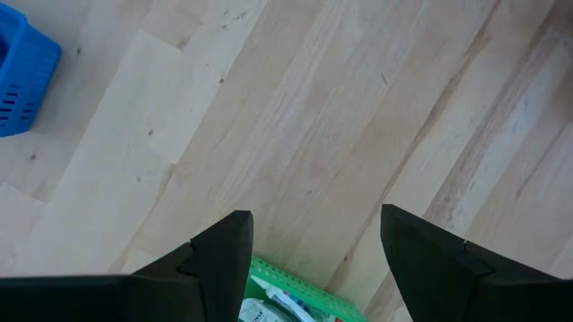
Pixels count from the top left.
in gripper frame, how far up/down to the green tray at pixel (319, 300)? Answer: The up/down move of the end effector in its own frame that lines it up with the green tray at pixel (319, 300) is 14.5 cm down.
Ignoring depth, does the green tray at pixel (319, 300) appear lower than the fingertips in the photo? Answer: Yes.
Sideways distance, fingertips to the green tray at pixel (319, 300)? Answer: Something like 1.6 cm right.
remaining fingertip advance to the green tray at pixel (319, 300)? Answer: The green tray at pixel (319, 300) is 10.2 cm ahead.
